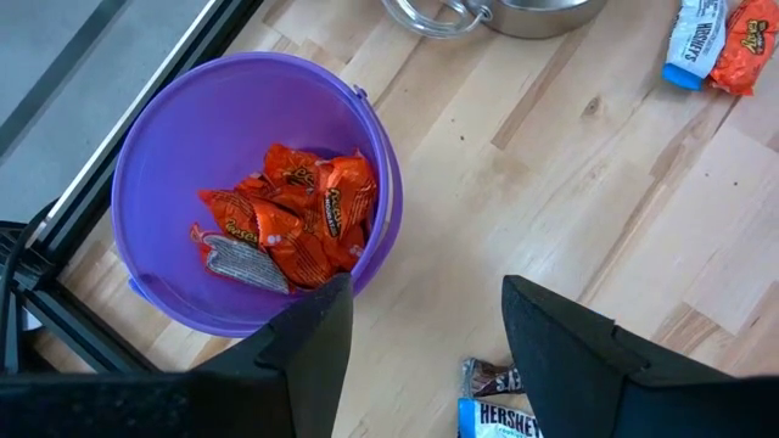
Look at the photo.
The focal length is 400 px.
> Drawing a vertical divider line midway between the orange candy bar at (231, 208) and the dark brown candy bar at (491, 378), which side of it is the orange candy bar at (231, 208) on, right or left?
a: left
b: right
a
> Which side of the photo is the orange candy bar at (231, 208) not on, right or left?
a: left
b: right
b
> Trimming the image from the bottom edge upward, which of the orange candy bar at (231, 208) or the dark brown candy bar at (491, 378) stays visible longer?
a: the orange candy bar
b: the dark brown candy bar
a
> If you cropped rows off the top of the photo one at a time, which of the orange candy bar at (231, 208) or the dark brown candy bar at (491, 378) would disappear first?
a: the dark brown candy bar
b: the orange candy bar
b
